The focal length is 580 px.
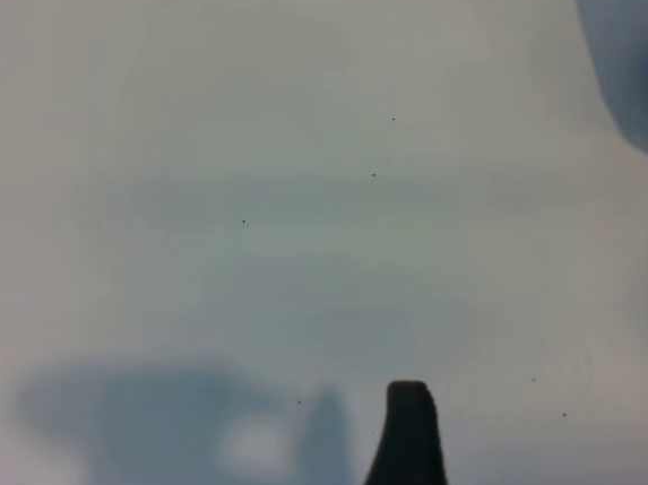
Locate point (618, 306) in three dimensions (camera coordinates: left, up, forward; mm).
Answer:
(-160, -35, 320)

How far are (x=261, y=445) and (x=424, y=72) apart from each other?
26.3 centimetres

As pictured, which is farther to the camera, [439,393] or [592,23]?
[592,23]

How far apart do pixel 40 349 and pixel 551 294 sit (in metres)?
0.272

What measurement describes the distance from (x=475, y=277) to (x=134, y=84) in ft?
0.835

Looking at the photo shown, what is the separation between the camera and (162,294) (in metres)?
0.320

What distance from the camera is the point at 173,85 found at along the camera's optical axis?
39.1cm

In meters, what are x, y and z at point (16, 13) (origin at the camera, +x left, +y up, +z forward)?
(0.221, 0.166, 0.422)

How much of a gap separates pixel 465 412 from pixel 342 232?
11.8 cm

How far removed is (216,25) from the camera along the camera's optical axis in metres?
0.419

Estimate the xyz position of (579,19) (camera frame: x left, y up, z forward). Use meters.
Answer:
(-0.189, 0.165, 0.428)

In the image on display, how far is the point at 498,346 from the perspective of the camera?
308 millimetres

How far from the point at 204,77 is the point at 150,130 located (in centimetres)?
5.4

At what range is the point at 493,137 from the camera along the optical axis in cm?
37.4

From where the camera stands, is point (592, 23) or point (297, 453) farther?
point (592, 23)

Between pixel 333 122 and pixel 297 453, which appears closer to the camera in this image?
pixel 297 453

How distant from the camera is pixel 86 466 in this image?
27.9 centimetres

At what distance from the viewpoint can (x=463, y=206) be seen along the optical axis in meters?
0.349

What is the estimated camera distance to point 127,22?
0.419m

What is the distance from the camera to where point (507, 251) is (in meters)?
0.335

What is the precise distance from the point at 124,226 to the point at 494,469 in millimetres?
235
